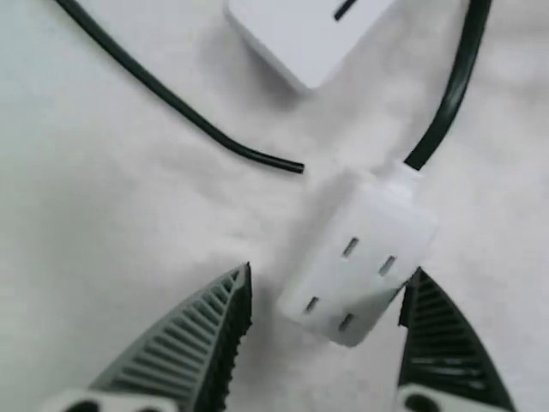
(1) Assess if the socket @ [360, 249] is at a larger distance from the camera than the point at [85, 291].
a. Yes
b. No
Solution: b. No
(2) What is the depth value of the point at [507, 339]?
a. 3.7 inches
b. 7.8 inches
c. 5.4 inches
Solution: c. 5.4 inches
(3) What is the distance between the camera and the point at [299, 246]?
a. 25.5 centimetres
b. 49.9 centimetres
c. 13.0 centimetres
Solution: c. 13.0 centimetres
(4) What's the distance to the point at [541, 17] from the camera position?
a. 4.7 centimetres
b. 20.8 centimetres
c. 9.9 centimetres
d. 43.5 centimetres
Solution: c. 9.9 centimetres
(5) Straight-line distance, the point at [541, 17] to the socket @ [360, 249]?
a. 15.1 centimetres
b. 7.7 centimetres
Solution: b. 7.7 centimetres
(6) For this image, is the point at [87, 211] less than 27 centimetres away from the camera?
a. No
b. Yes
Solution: b. Yes
